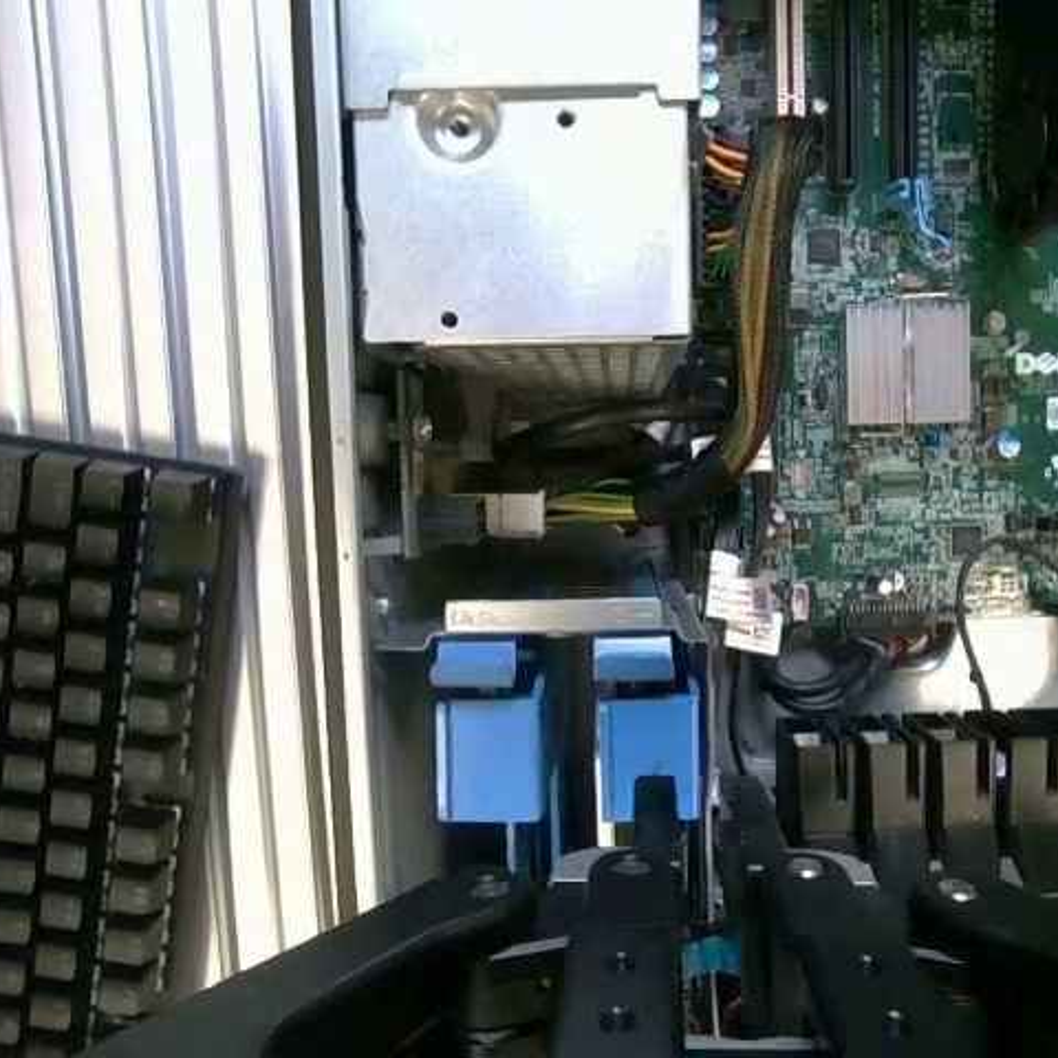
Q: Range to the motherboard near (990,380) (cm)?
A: 31.4 cm
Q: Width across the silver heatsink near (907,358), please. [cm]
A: 4.4 cm
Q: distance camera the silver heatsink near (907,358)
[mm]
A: 307 mm
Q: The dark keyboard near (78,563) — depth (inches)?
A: 11.9 in
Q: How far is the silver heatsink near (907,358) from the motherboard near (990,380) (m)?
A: 0.034 m
